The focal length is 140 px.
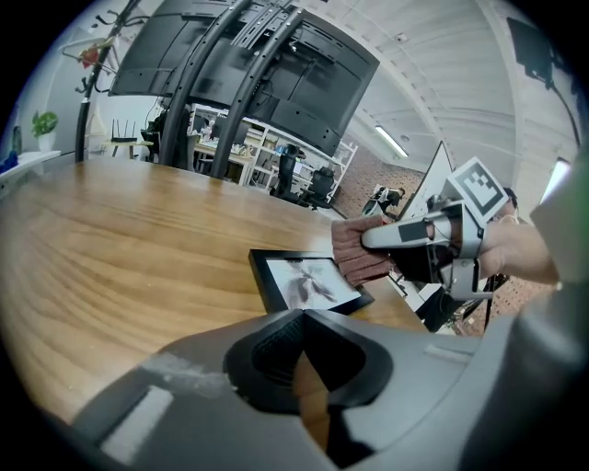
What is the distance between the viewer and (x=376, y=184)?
157.77 inches

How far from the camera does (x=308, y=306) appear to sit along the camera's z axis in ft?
0.428

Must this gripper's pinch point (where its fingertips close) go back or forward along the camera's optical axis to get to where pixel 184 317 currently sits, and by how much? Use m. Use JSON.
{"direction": "back", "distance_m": 0.029}

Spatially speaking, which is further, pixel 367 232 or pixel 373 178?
pixel 373 178

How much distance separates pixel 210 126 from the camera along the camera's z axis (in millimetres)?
1912

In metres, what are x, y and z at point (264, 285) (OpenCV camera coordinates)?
(-0.032, 0.045, 0.130)

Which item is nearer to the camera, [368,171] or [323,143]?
[323,143]

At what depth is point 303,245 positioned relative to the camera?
10.30 inches

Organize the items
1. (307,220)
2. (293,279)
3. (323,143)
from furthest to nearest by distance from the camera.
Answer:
(323,143) > (307,220) > (293,279)

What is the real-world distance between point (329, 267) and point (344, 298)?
57 mm

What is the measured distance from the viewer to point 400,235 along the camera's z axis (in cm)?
13.9

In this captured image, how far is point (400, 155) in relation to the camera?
3146mm

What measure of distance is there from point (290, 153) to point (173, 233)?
1.950 m

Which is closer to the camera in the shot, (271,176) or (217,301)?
(217,301)

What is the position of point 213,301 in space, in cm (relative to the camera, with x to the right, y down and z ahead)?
(-7.3, 5.4, 10.5)

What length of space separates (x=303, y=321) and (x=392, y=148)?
4945 mm

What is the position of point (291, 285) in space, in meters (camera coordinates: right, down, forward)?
(-0.006, 0.050, 0.146)

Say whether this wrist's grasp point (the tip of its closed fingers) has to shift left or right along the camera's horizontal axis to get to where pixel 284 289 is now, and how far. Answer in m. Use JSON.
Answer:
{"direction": "left", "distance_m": 0.021}

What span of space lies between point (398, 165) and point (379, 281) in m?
4.738

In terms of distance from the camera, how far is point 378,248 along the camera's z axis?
0.552 feet

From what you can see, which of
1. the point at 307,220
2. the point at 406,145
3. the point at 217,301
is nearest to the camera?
the point at 217,301

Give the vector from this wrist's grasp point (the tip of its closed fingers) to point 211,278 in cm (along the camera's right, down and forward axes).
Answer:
(-9.3, -1.5, 1.2)

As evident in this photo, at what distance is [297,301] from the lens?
0.131 meters

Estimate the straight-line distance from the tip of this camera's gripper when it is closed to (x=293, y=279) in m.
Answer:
0.048

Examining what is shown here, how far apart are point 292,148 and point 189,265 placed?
2.012 metres

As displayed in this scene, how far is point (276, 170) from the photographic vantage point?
9.145ft

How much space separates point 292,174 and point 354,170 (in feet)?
13.343
